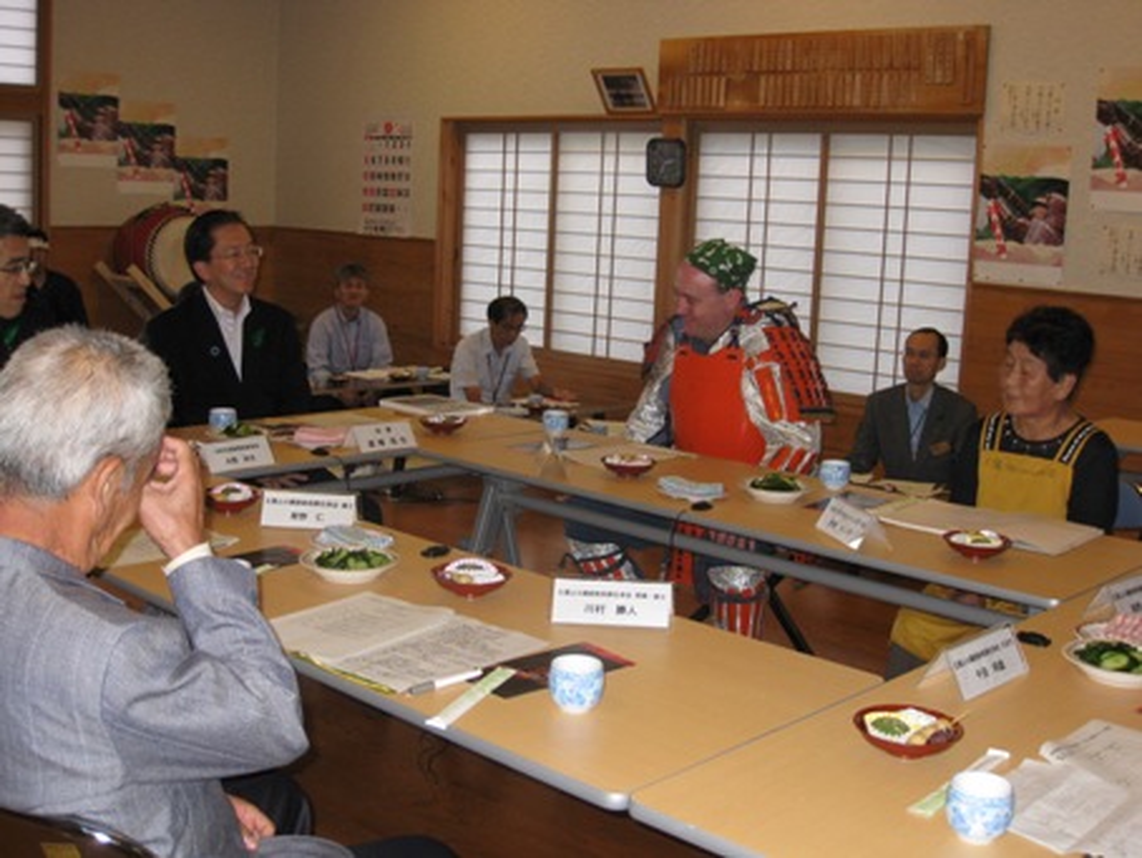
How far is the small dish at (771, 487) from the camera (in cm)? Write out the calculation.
Opposite edges: (745, 487), (805, 487)
Actual span ~ 15.0 cm
Apparent span = 805 - 745 = 60 px
Focal length ~ 1380 px
Depth = focal length * actual span / apparent span = 1380 * 15.0 / 60 = 345.0 cm
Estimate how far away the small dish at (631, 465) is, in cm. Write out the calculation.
Opposite edges: (601, 461), (655, 464)
Actual span ~ 14.2 cm
Apparent span = sqrt((655 - 601)**2 + (464 - 461)**2) = 54 px
Depth = focal length * actual span / apparent span = 1380 * 14.2 / 54 = 362.9 cm
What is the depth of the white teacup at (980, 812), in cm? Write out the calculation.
Opposite edges: (980, 770), (980, 844)
Actual span ~ 8.6 cm
Apparent span = 844 - 770 = 74 px
Depth = focal length * actual span / apparent span = 1380 * 8.6 / 74 = 160.4 cm
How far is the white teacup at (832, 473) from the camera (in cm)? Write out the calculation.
Opposite edges: (818, 474), (851, 474)
Actual span ~ 8.9 cm
Apparent span = 851 - 818 = 33 px
Depth = focal length * actual span / apparent span = 1380 * 8.9 / 33 = 372.2 cm
